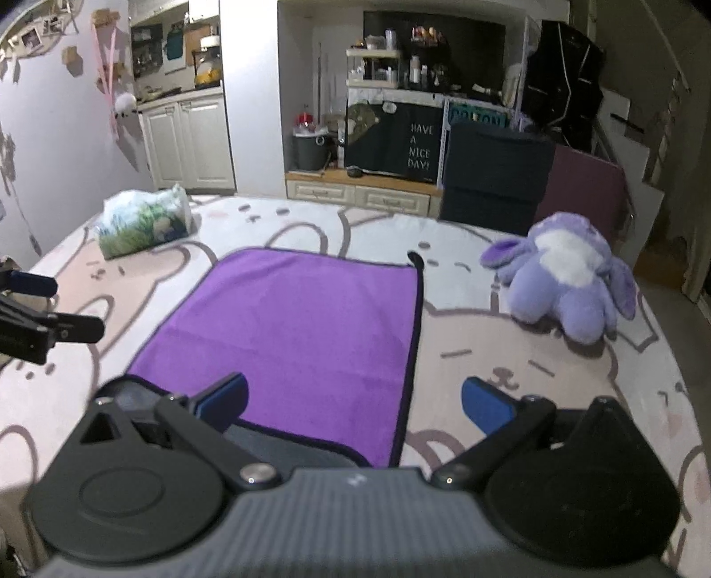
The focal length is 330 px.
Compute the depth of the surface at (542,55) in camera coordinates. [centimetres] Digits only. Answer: 118.1
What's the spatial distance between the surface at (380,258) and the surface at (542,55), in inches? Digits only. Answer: 67.9
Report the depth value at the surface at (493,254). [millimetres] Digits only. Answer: 466
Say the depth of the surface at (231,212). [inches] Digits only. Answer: 23.3
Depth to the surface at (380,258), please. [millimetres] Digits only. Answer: 471
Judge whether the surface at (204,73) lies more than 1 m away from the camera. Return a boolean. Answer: true
